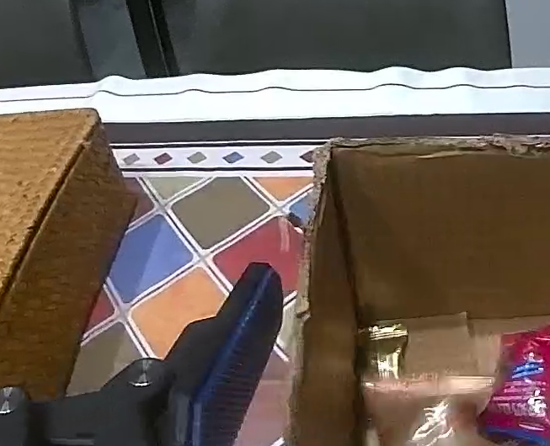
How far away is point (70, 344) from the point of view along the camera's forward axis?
13.54 inches

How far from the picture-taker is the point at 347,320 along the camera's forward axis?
26.7 centimetres

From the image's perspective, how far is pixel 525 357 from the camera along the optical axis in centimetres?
24.2

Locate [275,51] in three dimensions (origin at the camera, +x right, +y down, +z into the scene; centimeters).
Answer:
(-0.5, -19.4, 57.4)

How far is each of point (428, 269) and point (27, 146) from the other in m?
0.311

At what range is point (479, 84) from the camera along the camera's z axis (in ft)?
1.594

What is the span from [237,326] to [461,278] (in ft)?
0.648

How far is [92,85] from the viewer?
622 millimetres

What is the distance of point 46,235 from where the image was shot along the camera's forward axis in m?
0.323

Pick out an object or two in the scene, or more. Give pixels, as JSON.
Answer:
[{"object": "open box", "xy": [340, 315]}]

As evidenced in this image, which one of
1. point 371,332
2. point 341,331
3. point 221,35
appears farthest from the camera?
point 221,35

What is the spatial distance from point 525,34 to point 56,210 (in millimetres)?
1262

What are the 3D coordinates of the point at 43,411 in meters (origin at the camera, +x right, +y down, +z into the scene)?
(-0.045, 0.036, 0.086)

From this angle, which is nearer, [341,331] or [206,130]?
[341,331]

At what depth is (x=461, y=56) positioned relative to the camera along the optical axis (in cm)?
52.5

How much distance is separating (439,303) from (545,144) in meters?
0.127

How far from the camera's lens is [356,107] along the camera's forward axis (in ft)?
1.621

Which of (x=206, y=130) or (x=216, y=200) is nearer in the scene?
(x=216, y=200)
